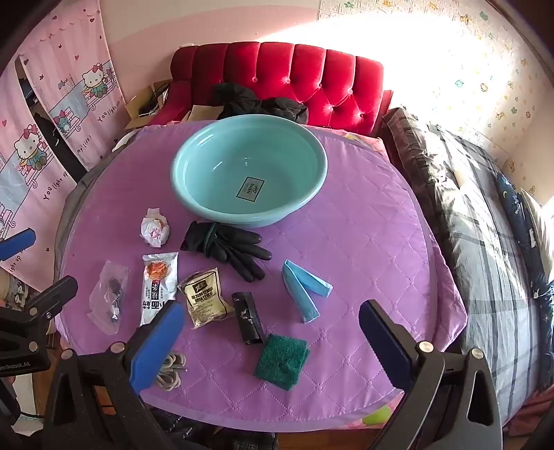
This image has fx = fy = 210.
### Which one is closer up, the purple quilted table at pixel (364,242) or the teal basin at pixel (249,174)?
the purple quilted table

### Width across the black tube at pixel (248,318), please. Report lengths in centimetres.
3.2 centimetres

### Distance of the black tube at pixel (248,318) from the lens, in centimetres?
28.6 centimetres

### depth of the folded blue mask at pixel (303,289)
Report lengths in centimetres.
29.4 centimetres

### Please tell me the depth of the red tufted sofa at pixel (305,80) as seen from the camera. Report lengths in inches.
35.5 inches

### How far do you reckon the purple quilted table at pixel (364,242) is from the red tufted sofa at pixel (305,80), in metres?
1.022 metres

